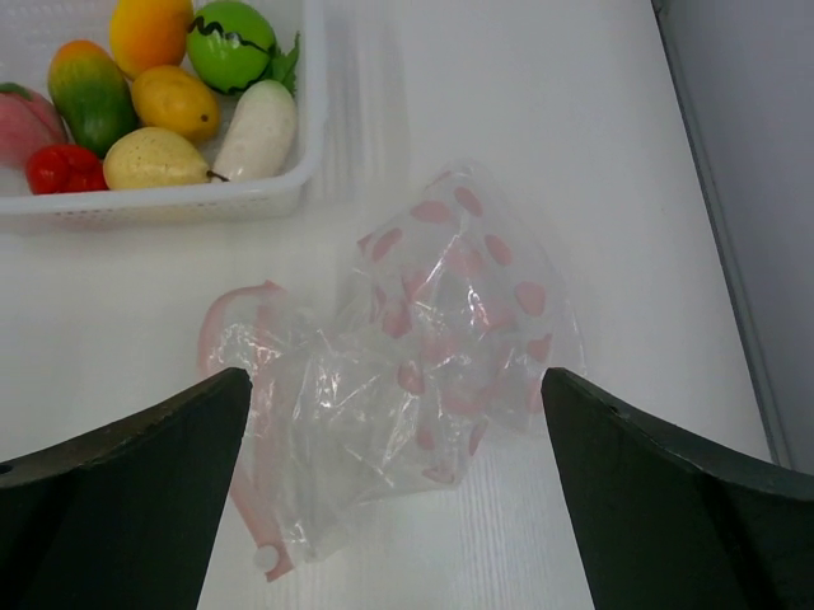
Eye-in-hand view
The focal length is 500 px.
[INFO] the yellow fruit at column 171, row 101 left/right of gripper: left
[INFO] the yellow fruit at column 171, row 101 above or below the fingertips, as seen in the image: above
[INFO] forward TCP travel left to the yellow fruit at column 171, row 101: 33.8 cm
